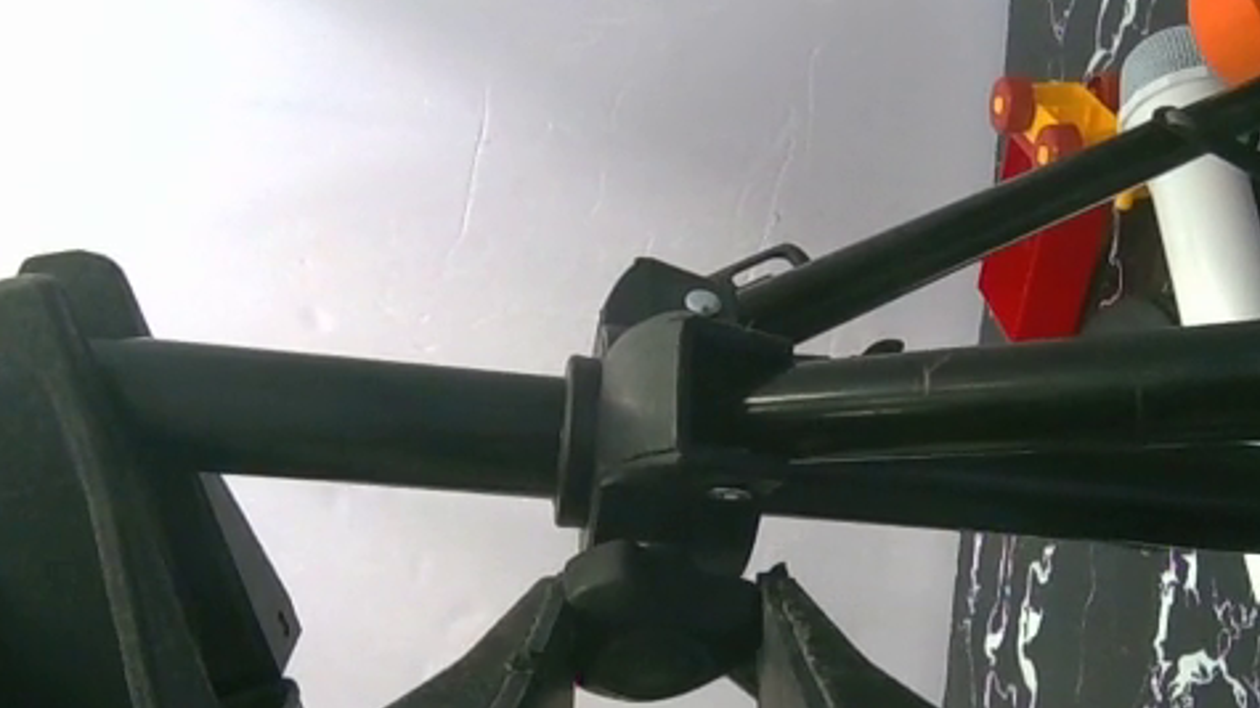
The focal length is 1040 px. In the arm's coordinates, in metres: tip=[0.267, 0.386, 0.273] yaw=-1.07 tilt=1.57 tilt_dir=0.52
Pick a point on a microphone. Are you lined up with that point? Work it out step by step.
Microphone: pixel (1202, 200)
Spot straight below the gripper: (667, 607)
Gap right in the image ≈ -0.078 m, after correcting for the viewing angle (in raw pixels, the point is right of the landing spot)
Gap up in the image ≈ 0.251 m
Image right, in the arm's axes = (cos(yaw), sin(yaw)) = (cos(-1.07), sin(-1.07)) = (0.480, -0.877)
Image up, in the arm's axes = (-sin(yaw), cos(yaw)) = (0.877, 0.480)
Move = gap right * image right + gap up * image up = -0.078 * (0.480, -0.877) + 0.251 * (0.877, 0.480) = (0.183, 0.189) m
Target = tip + move = (0.267, 0.386) + (0.183, 0.189) = (0.450, 0.575) m
Distance to move = sqrt(0.183^2 + 0.189^2) = 0.263 m
Lined up (within 0.02 m)? 0.263 >= 0.02, so no
